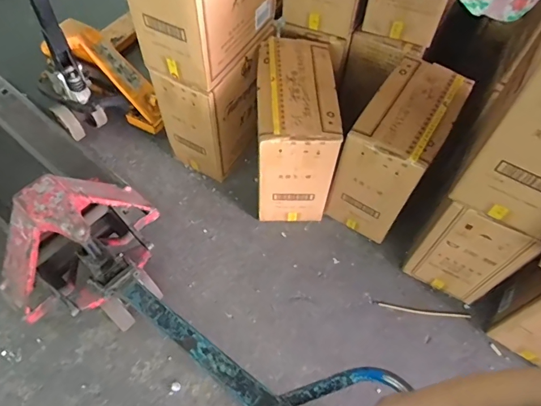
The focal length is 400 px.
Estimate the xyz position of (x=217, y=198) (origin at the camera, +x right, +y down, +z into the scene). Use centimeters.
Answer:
(-23.3, -2.1, 176.4)

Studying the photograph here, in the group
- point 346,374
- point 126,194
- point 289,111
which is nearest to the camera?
point 346,374

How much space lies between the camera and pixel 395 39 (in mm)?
1532

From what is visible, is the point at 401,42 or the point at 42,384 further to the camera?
the point at 401,42

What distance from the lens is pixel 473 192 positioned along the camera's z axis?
1086 millimetres

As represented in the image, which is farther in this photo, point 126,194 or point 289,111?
point 126,194

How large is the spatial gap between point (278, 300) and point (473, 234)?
2.313ft

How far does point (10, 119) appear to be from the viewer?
5.691 ft

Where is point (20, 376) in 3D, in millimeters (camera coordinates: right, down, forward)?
(-834, 577, 1342)

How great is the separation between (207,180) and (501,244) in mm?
1156

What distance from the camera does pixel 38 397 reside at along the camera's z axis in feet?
4.287

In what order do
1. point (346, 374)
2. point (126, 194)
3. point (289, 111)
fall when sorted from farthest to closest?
point (126, 194)
point (289, 111)
point (346, 374)

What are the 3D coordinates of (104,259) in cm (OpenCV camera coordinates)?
(-48.3, 16.6, 117.1)

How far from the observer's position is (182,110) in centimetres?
148.7

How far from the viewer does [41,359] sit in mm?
1373

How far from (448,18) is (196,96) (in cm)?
95.7

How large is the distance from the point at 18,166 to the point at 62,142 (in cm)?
29.9

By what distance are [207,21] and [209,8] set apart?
0.124 ft

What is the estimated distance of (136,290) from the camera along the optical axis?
3.368 feet

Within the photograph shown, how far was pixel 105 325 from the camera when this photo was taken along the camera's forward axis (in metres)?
1.423

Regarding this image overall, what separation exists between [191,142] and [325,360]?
965 millimetres

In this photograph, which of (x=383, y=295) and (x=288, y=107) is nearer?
(x=288, y=107)

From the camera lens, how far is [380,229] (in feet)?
5.186
